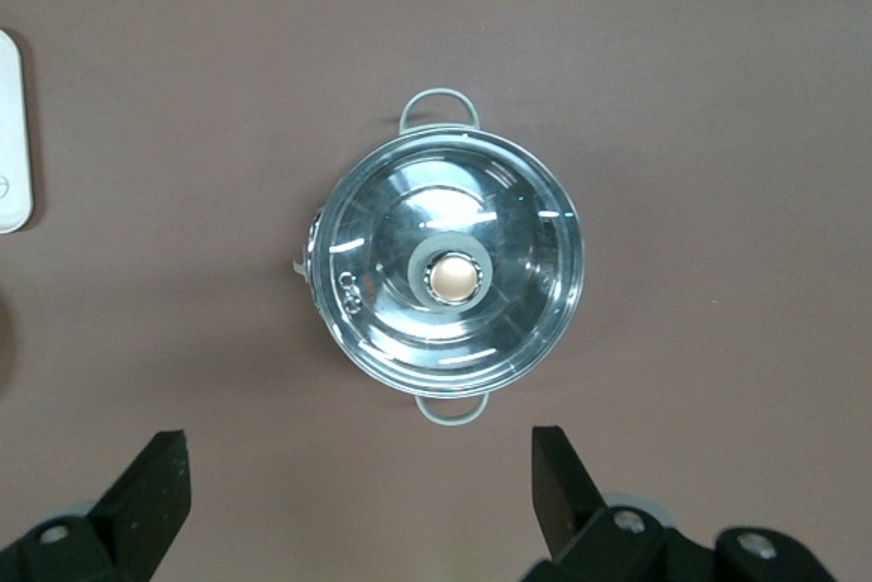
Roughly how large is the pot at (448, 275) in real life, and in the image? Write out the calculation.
True size ≈ 24.5 cm
Edge pixels: (358, 365), (538, 159)
Size in the image = √((538 - 358)² + (365 - 159)²) = 274 px
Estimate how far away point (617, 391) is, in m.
0.660
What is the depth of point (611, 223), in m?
0.641
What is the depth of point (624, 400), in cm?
66.2
